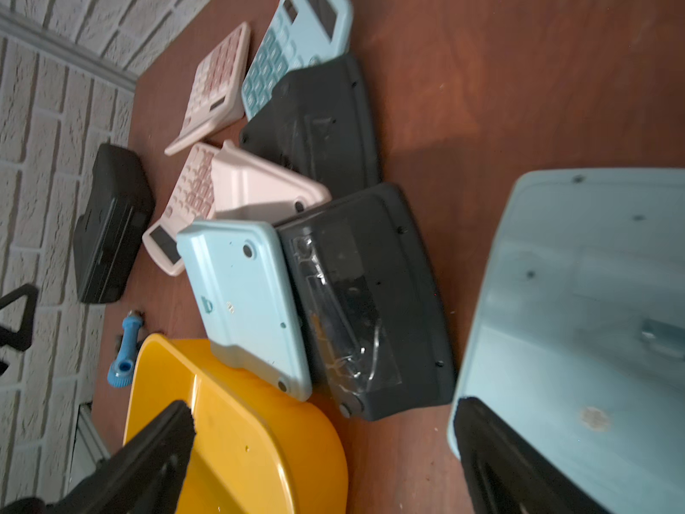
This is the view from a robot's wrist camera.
What depth would a depth sensor at the camera report for the spot at pixel (442, 44)? Answer: approx. 18.7 centimeters
Is the spot at pixel (357, 355) less than 9 centimeters from the camera? Answer: no
Does the spot at pixel (98, 271) or the spot at pixel (631, 280) sit farther from the camera? Answer: the spot at pixel (98, 271)
Give me the range from the camera to the spot at pixel (511, 237). Answer: approx. 13.5 centimeters
How far does the spot at pixel (508, 25) lie from the point of view of this shot? Answer: approx. 16.5 centimeters
What's the distance to the spot at pixel (342, 19) from the camera position? Answer: approx. 19.5 centimeters
